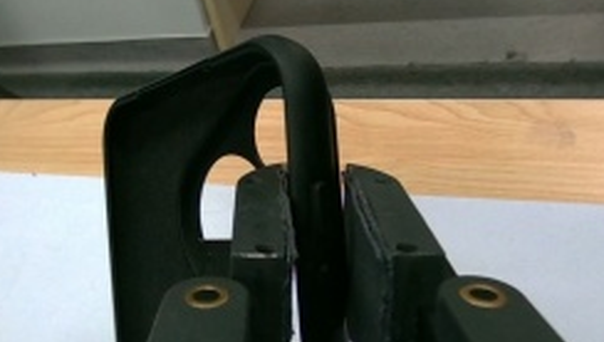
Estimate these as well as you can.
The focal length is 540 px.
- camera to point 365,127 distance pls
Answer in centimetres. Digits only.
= 33.1
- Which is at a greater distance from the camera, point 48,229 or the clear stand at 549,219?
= No clear stand visible.
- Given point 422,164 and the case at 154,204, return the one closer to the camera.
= case at 154,204
